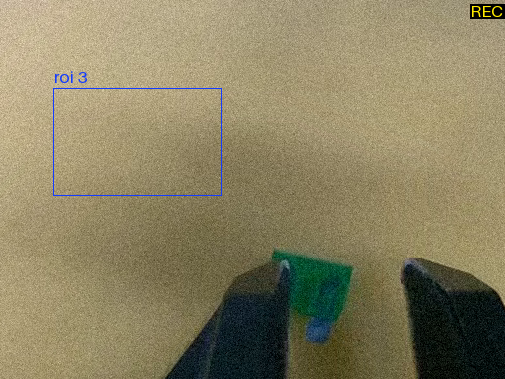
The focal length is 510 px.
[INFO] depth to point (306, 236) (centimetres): 12.1
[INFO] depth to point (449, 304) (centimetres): 7.0
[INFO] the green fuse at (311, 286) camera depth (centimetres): 10.8
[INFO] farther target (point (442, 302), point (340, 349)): point (340, 349)
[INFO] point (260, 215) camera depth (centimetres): 12.6
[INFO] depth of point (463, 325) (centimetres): 6.6
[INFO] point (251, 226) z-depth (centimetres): 12.4
